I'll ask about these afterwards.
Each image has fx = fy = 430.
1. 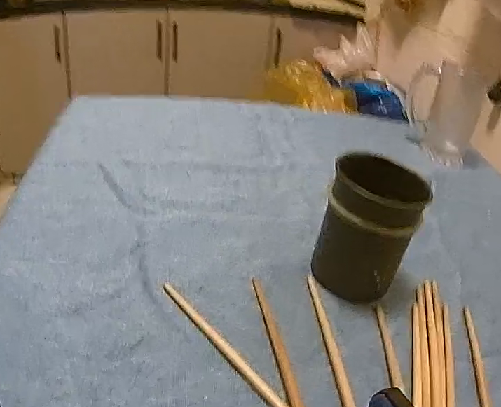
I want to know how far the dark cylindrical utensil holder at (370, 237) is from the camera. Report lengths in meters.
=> 0.315
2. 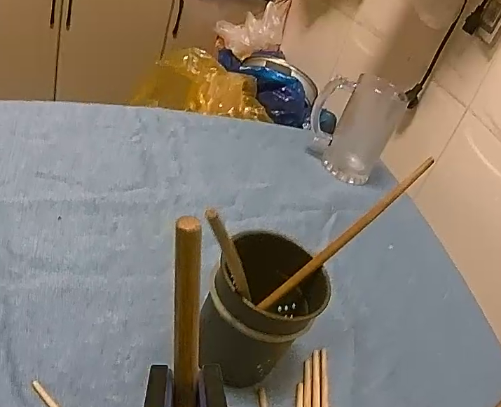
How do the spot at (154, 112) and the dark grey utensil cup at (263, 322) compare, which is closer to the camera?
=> dark grey utensil cup at (263, 322)
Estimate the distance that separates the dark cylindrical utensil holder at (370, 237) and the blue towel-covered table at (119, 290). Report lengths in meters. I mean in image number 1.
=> 0.196
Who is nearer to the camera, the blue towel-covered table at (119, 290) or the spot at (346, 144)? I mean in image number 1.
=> blue towel-covered table at (119, 290)
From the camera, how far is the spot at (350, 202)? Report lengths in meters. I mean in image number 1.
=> 0.313
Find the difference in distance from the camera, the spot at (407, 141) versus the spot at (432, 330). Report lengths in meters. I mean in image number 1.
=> 0.353
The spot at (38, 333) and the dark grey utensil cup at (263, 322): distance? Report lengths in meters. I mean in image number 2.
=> 0.175
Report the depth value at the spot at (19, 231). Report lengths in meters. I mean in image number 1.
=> 0.356
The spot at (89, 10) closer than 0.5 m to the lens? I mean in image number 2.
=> No.
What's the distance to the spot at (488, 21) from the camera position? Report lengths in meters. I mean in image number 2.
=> 0.636
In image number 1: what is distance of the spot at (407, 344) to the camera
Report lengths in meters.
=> 0.315
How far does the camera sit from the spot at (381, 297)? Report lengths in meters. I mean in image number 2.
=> 0.463
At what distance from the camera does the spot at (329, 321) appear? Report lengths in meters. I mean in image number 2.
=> 0.409
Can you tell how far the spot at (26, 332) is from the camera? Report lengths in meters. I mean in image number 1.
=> 0.266
